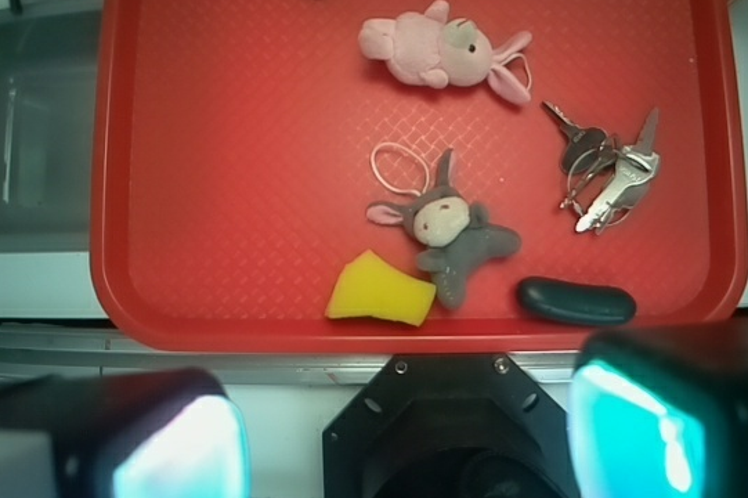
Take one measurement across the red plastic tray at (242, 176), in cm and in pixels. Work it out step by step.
Real size ≈ 40.1 cm
Edge pixels: (96, 125), (739, 125)
Size in the image = 739 - 96 = 643 px
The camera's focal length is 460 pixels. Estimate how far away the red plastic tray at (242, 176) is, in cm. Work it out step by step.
Depth = focal length · real size / size in the image = 460 · 40.1 / 643 = 28.7 cm
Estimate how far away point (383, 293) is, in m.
0.25
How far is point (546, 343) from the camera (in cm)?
26.5
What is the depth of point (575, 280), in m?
0.28
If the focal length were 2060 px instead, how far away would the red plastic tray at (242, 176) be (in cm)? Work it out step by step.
Depth = focal length · real size / size in the image = 2060 · 40.1 / 643 = 128.5 cm
